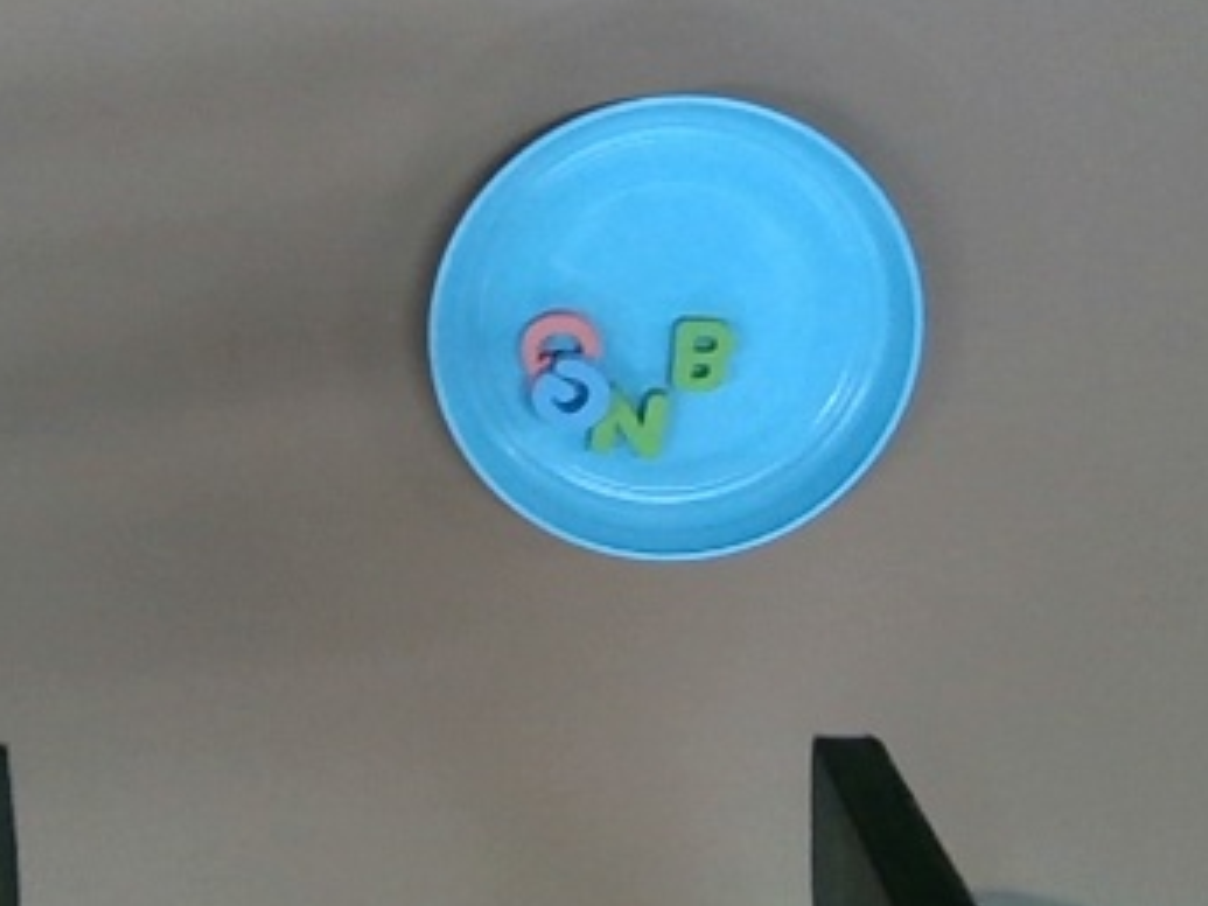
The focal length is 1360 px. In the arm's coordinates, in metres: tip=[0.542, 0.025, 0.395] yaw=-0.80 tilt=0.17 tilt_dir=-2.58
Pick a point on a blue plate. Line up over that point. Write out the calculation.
Blue plate: at (677, 299)
Where the gripper would land: (497, 147)
Gap right in the image: about 0.074 m
Gap up in the image: about -0.064 m
Image right, in the arm's axes = (cos(yaw), sin(yaw)) = (cos(-0.80), sin(-0.80)) = (0.697, -0.717)
Image up, in the arm's axes = (-sin(yaw), cos(yaw)) = (0.717, 0.697)
Move = gap right * image right + gap up * image up = 0.074 * (0.697, -0.717) + (-0.064) * (0.717, 0.697) = (0.006, -0.098) m
Target = tip + move = (0.542, 0.025) + (0.006, -0.098) = (0.548, -0.073) m
Distance to move = sqrt(0.006^2 + (-0.098)^2) = 0.098 m
Already lined up (within 0.02 m)? 0.098 >= 0.02, so no
